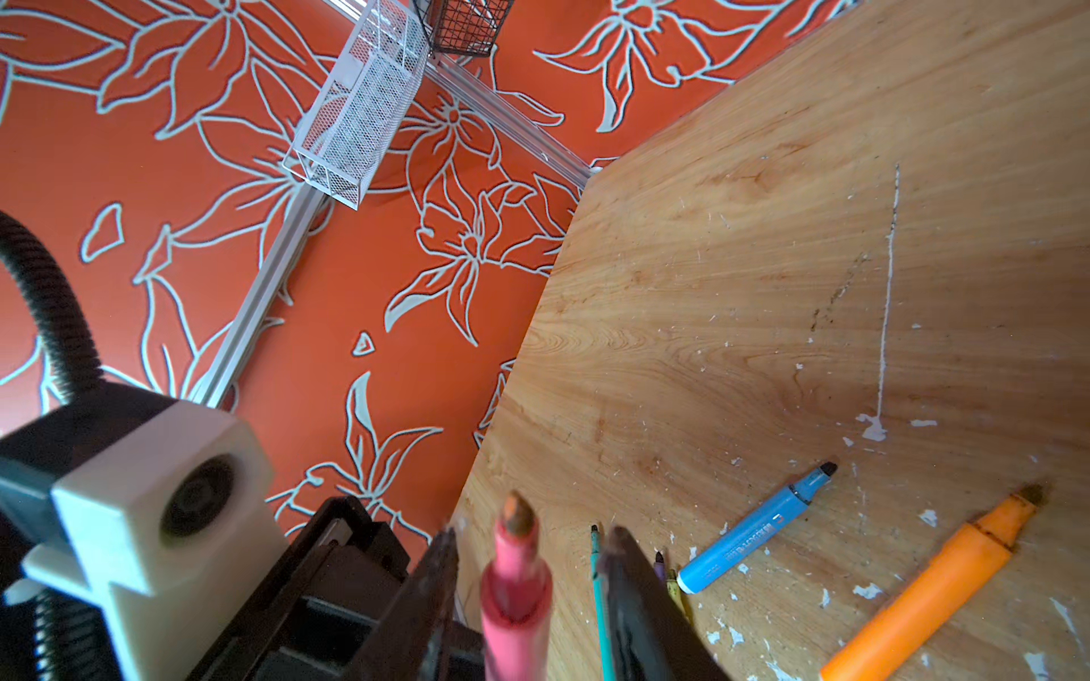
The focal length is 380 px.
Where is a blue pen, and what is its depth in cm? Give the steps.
Location: (789, 502)
Opposite edges: (681, 587), (836, 466)
Apparent size = sqrt((836 - 681)^2 + (587 - 466)^2) = 197 px
True size: about 12.2 cm
Depth = focal length * true size / apparent size = 380 * 12.2 / 197 = 23.5 cm
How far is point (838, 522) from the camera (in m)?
0.210
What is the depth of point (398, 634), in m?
0.063
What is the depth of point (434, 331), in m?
0.715
